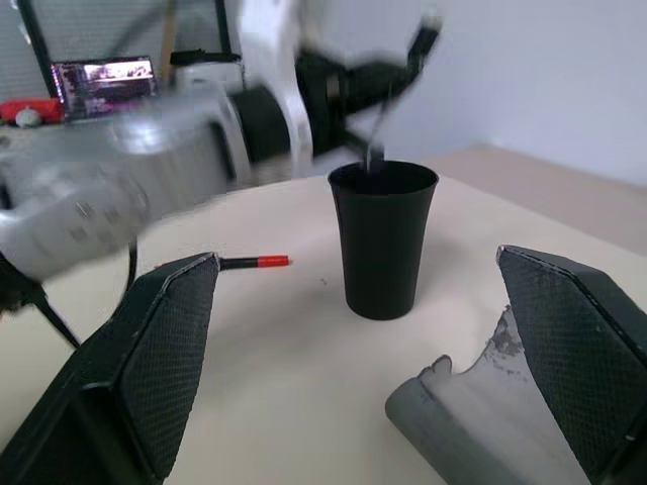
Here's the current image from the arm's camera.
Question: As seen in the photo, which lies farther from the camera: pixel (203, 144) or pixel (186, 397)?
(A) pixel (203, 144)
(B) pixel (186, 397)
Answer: A

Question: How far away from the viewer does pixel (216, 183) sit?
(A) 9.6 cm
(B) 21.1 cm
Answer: B

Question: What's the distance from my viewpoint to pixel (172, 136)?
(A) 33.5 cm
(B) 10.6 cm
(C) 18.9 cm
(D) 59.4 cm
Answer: C

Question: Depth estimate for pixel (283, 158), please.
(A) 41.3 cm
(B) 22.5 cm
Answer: B

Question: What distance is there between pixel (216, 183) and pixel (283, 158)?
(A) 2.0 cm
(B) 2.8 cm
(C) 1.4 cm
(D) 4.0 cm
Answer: D

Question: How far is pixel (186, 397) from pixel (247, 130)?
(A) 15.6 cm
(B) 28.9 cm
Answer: A

